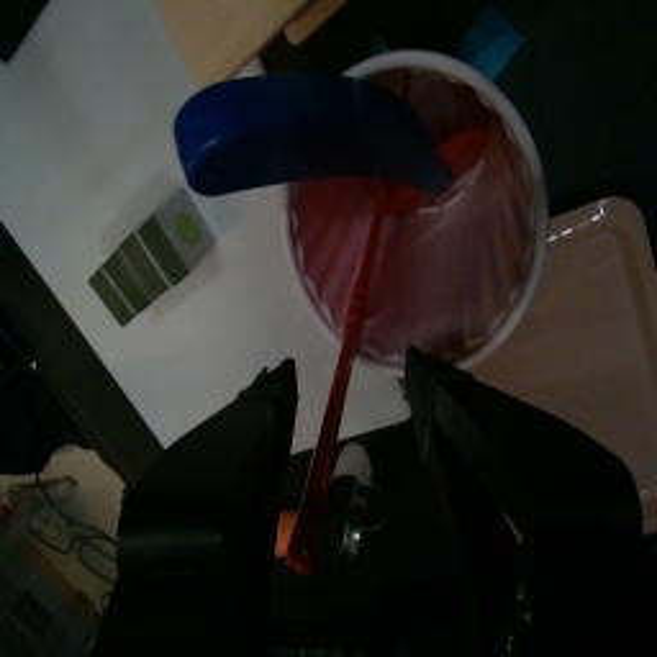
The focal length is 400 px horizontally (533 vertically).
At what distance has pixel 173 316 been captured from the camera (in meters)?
0.367

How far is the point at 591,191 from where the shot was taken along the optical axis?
239mm

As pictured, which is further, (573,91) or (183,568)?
(573,91)

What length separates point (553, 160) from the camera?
0.779ft

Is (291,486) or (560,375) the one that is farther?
(291,486)

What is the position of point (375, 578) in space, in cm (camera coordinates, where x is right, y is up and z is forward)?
(5.1, -21.3, 45.5)

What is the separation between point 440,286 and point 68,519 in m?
3.217

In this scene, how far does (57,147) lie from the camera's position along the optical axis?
0.323 metres

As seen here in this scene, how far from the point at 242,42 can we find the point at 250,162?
4.4 cm

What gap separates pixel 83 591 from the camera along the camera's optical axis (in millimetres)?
3076

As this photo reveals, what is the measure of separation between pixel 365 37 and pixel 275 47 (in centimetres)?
5.7

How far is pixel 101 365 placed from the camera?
0.421 metres

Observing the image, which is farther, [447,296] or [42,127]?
[42,127]

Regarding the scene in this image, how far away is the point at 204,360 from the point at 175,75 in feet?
0.611

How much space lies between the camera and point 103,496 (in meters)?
2.445

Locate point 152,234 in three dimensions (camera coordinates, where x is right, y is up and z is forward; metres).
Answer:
(-0.131, 0.052, 0.293)

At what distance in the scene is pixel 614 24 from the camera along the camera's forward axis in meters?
0.204
